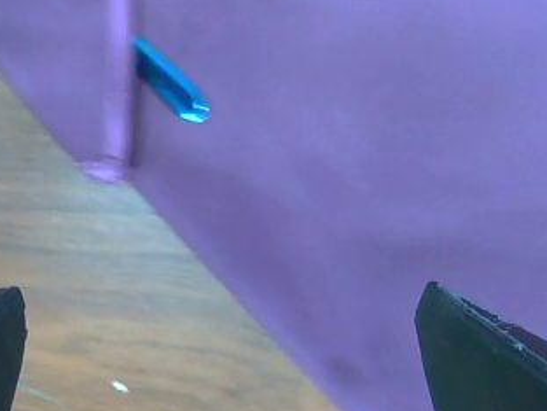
Query: Tell me: pixel [121, 320] or pixel [526, 163], which is nearer the camera?
Result: Pixel [526, 163].
Query: For the log: distance between pixel [526, 163] and pixel [46, 350]? (Unit: mm) Roughly is fine.
Result: 214 millimetres.
Query: Which is closer to where the photo was taken from, pixel [46, 350] or pixel [432, 219]?
Result: Pixel [432, 219].
Query: How far away does pixel [310, 308] sit from the point where this was shot? (Unit: mm) Roughly is fine.
Result: 262 millimetres.
Query: Range to pixel [76, 172]? (Unit: mm) Roughly is fine.
Result: 275 millimetres.
Query: How far is pixel [84, 132] from me, looking through this camera? (Unit: mm) Roughly is fine.
Result: 268 millimetres.
Query: How far from pixel [432, 219] is pixel [84, 132]? (Unit: mm) Roughly is fine.
Result: 136 millimetres.
